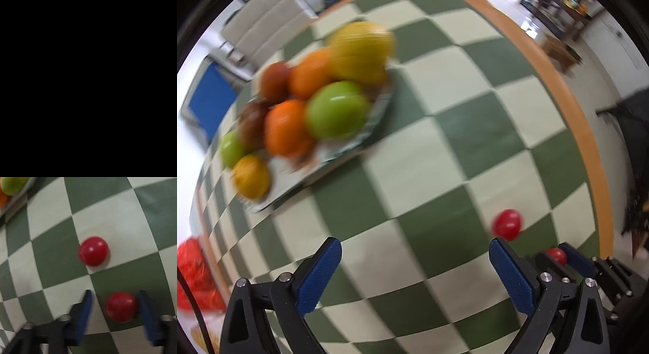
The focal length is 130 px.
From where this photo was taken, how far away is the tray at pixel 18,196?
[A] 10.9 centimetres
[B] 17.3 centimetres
[B] 17.3 centimetres

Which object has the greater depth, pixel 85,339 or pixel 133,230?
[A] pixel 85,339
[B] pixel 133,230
[A] pixel 85,339

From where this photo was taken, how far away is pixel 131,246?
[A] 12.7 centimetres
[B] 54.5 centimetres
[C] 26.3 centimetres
[A] 12.7 centimetres

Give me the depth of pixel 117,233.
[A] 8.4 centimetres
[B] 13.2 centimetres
[B] 13.2 centimetres

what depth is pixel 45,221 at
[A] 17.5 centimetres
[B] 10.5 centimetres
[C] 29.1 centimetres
[A] 17.5 centimetres

